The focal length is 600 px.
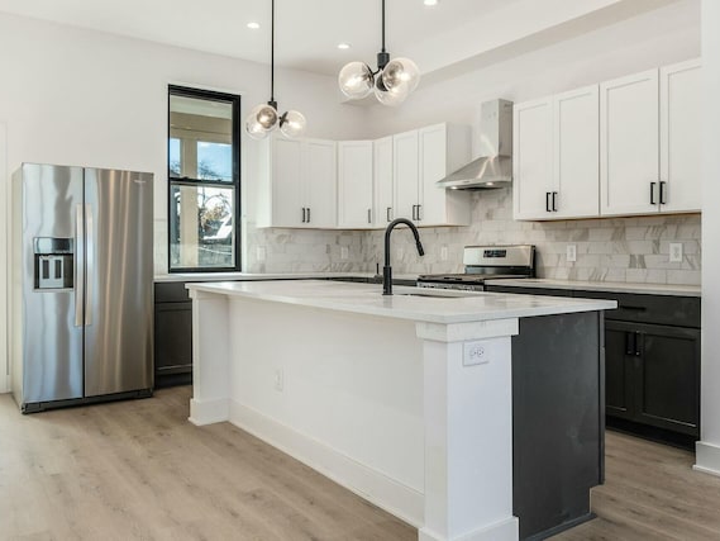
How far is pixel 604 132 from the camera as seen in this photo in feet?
13.0

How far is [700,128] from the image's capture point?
136 inches

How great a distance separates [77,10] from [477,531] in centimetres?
471

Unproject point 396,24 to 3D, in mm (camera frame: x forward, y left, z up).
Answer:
(4991, -305, 2033)

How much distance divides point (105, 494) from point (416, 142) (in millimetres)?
3944

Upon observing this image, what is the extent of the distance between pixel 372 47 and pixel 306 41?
0.60 meters

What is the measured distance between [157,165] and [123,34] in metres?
1.13

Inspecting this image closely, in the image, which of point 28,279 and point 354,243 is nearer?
point 28,279

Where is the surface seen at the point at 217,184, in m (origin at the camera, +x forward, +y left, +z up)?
(5.87, 1.38, 0.83)

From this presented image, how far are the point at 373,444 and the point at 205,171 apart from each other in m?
3.87

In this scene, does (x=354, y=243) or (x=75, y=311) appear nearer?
(x=75, y=311)

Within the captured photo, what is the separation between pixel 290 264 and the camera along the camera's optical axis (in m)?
6.27

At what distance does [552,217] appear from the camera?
437 centimetres

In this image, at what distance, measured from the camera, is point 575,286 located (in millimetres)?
3845

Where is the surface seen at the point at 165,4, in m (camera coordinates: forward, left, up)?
(4.59, 1.47, 2.01)

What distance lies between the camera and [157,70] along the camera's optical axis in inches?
215

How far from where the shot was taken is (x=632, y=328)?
349cm

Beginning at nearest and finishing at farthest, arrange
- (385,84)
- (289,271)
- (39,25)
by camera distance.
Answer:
(385,84), (39,25), (289,271)

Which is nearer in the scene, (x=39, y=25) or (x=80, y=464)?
(x=80, y=464)

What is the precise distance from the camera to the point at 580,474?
2426 mm

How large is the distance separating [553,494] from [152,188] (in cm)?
366

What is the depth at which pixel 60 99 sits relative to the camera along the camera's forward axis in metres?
5.02

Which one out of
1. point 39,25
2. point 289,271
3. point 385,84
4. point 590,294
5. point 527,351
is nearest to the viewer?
point 527,351
